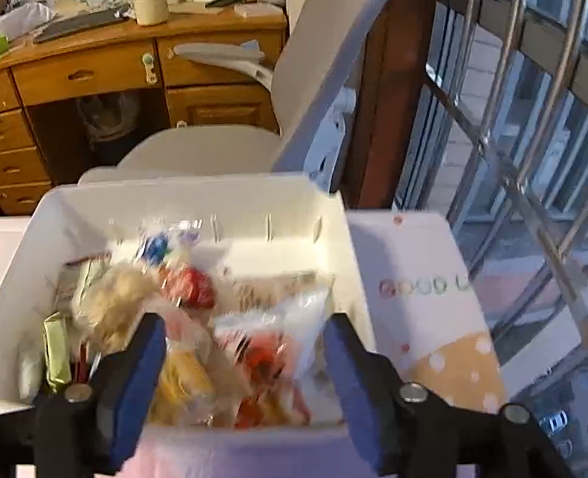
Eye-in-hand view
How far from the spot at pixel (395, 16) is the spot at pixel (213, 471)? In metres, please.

0.742 metres.

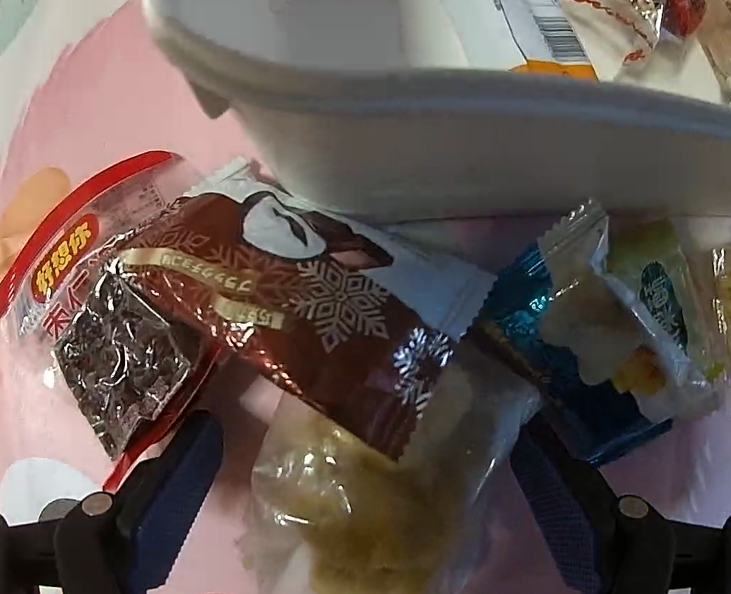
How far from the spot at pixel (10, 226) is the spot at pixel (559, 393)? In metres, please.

0.187 metres.

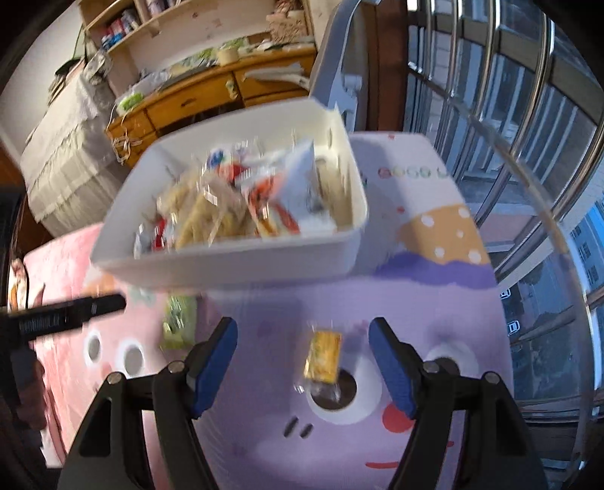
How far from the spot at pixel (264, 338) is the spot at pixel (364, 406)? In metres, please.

0.113 metres.

